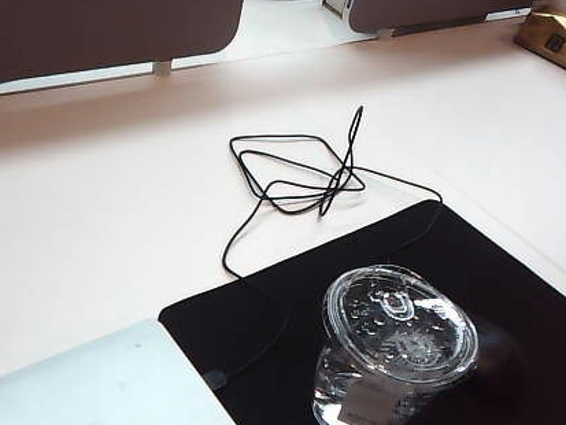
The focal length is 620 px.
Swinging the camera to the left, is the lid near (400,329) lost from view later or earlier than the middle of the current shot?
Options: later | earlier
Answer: earlier
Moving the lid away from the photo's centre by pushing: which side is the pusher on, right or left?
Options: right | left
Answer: left
